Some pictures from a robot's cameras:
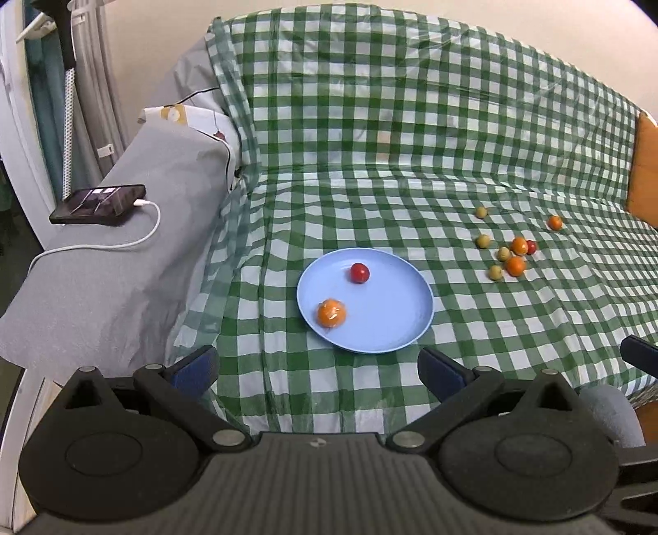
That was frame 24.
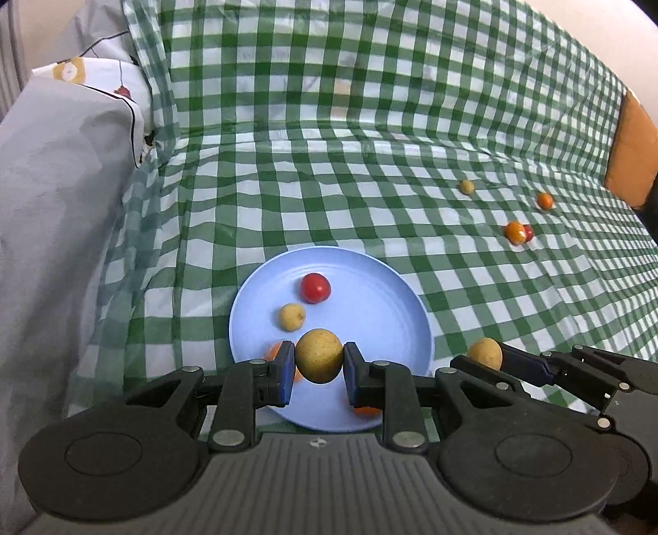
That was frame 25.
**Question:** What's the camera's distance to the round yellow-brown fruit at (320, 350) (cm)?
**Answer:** 13 cm

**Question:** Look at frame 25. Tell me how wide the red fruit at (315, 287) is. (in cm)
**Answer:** 3 cm

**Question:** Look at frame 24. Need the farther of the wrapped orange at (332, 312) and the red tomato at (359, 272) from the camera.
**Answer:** The red tomato

